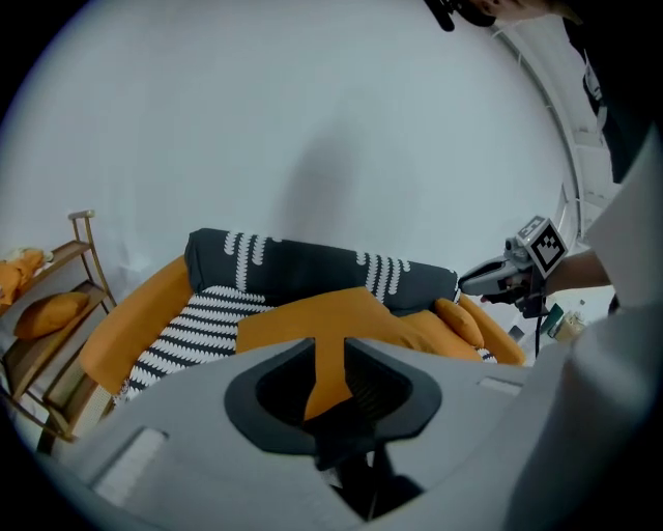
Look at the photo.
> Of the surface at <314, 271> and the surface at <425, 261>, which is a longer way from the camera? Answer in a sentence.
Between the surface at <314, 271> and the surface at <425, 261>, the greater distance from the camera belongs to the surface at <425, 261>.
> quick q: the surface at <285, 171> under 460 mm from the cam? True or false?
False.
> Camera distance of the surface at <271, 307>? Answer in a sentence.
By my estimate, the surface at <271, 307> is 647 mm from the camera.
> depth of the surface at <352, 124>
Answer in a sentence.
In this image, the depth of the surface at <352, 124> is roughly 510 mm.
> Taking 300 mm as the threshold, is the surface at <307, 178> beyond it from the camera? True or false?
True.
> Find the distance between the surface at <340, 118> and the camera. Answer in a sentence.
Along the camera's viewing axis, the surface at <340, 118> is 494 mm out.
